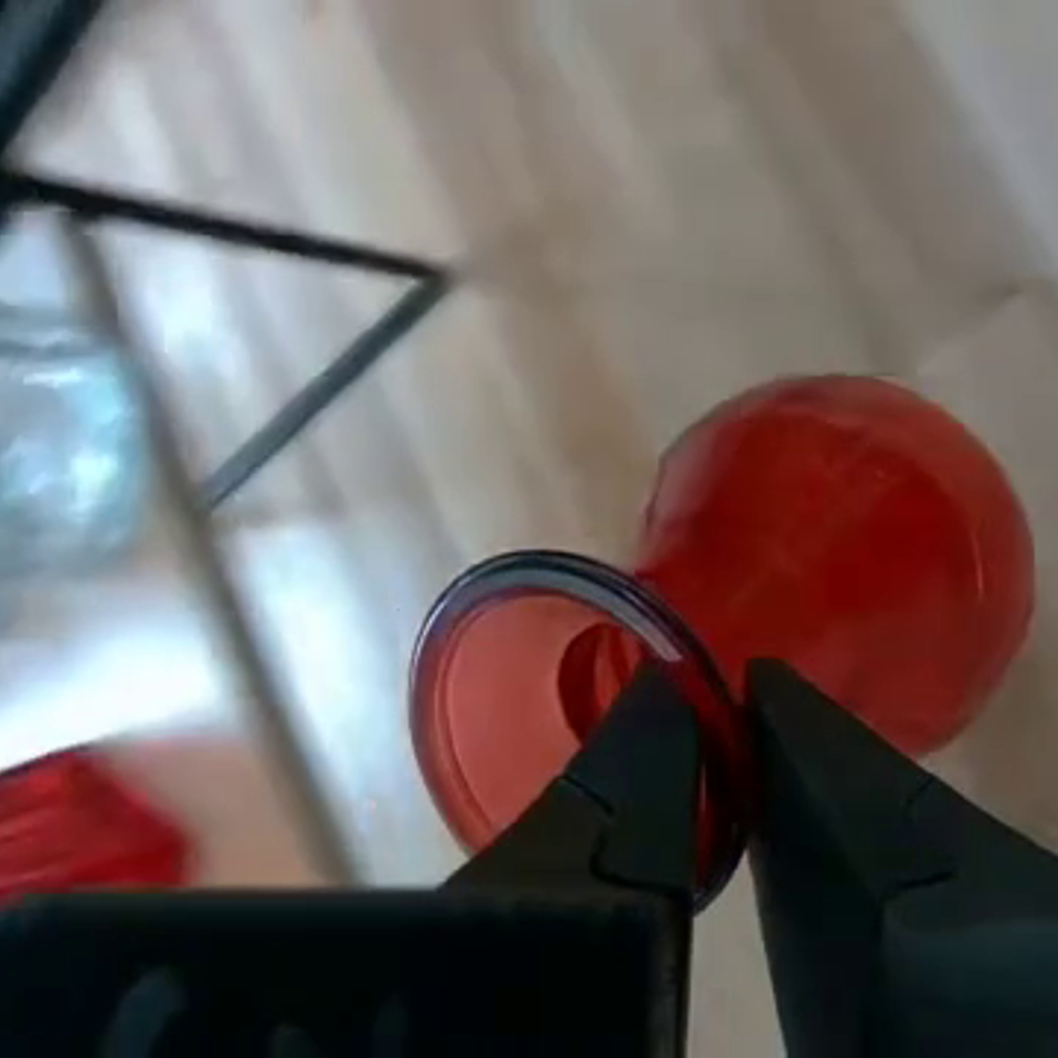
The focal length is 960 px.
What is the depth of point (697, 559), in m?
0.118
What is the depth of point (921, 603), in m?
0.129
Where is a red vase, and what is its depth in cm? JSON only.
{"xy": [833, 559], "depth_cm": 12.3}
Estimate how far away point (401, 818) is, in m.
0.393
